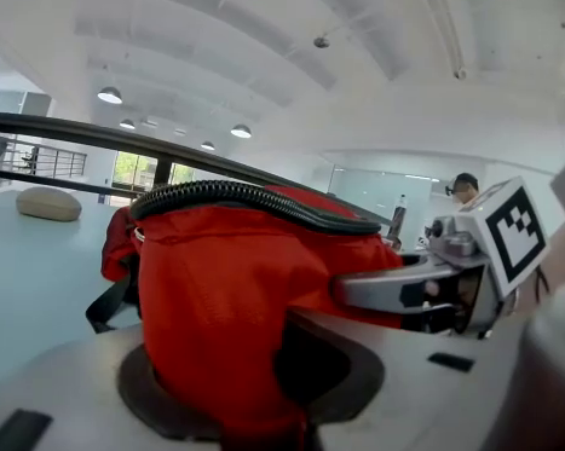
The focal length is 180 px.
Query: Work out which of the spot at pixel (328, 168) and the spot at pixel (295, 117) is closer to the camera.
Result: spot at pixel (295, 117)
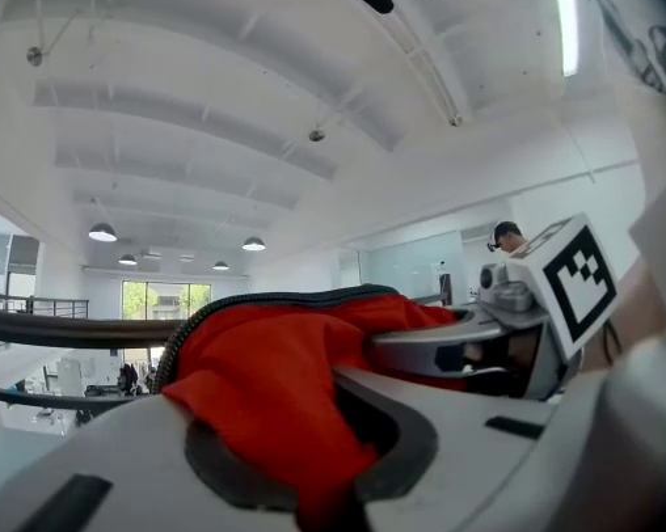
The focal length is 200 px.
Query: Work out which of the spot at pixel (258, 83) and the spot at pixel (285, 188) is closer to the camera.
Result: spot at pixel (258, 83)
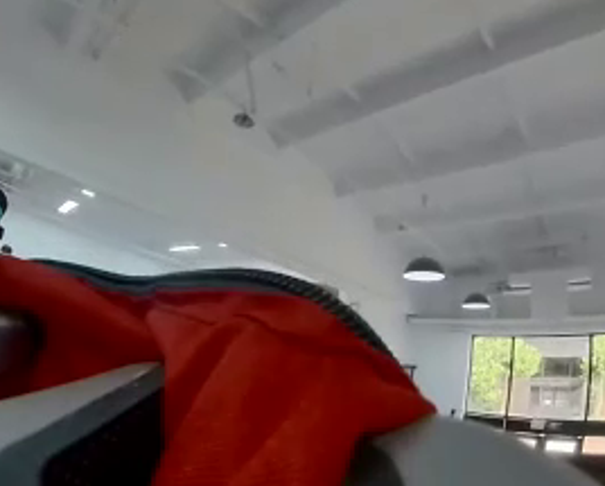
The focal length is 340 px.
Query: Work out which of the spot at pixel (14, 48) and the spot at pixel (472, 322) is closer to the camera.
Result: spot at pixel (14, 48)
